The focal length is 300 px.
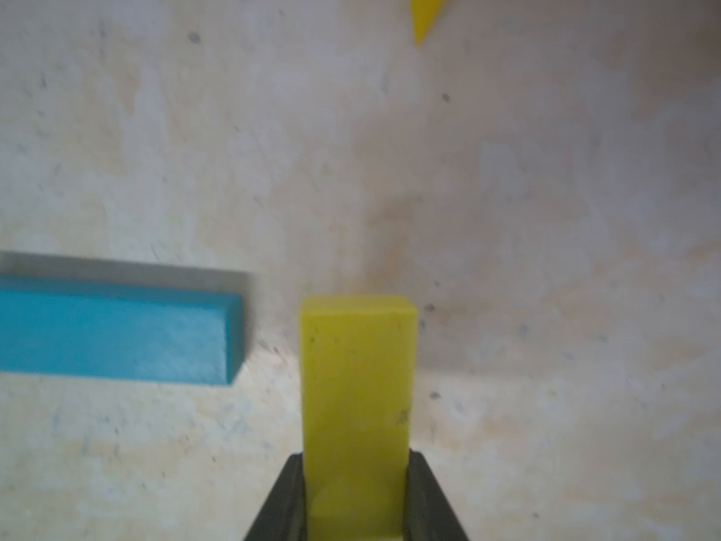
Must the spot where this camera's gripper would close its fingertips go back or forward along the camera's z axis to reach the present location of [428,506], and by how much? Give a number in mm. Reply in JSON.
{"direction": "back", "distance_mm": 27}

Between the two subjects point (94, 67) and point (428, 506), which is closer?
point (428, 506)

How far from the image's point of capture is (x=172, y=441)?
12.4 cm

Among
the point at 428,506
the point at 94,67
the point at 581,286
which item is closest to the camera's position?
the point at 428,506

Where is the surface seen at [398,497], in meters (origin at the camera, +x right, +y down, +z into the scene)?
(0.010, 0.056, 0.077)

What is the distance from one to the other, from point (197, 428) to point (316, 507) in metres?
0.074

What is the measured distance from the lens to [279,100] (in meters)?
0.098

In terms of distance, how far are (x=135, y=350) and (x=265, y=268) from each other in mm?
49

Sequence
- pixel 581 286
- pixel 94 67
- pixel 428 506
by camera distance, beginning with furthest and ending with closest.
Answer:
1. pixel 581 286
2. pixel 94 67
3. pixel 428 506

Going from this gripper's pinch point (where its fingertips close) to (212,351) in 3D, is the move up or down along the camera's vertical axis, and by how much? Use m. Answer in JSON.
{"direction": "up", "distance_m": 0.030}

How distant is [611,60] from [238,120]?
0.119 metres

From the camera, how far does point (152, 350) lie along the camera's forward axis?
10.0 centimetres

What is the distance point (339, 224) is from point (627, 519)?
0.191 m

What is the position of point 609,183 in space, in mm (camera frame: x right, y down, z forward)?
(86, -28, 108)

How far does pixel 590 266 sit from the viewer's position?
0.114m

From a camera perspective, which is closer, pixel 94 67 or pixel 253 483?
pixel 94 67

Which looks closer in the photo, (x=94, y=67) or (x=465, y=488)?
(x=94, y=67)

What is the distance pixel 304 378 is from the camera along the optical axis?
2.83 inches

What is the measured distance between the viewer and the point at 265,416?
12.2cm

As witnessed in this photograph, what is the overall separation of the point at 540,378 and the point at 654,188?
0.248 feet

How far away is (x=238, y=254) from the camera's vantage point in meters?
0.108

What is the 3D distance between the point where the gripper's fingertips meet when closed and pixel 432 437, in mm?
49

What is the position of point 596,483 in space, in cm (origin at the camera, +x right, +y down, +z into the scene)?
(11.0, 9.2, 13.7)

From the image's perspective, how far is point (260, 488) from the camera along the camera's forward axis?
0.130 m

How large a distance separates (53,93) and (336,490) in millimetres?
138

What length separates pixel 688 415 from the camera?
130mm

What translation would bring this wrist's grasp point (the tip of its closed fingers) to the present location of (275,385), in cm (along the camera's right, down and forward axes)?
(-3.4, -1.3, 2.7)
